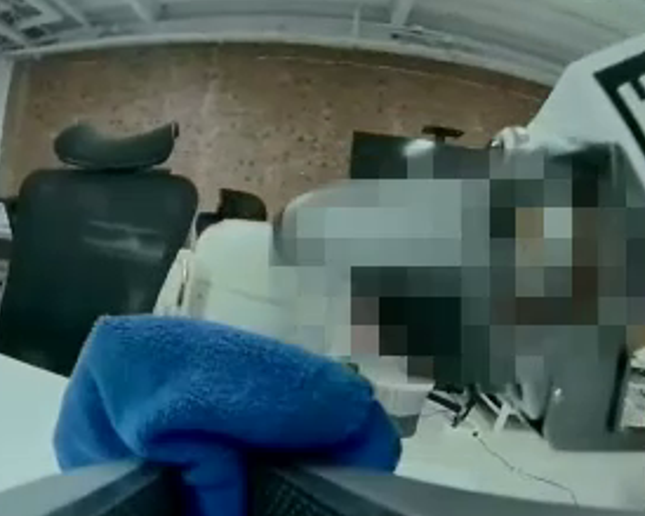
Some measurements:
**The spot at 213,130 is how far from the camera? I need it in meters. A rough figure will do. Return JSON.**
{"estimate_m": 2.72}

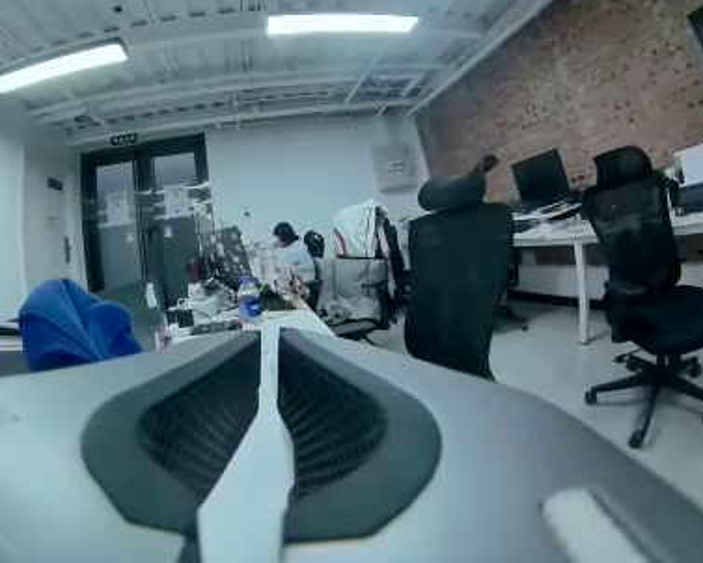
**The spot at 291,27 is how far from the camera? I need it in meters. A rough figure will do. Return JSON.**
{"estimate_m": 1.40}

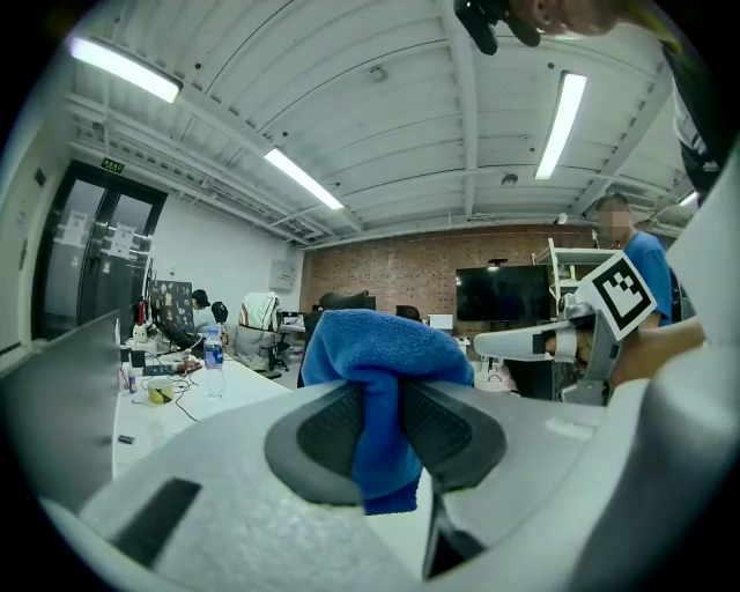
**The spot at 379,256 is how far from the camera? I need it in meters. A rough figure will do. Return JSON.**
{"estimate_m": 3.29}

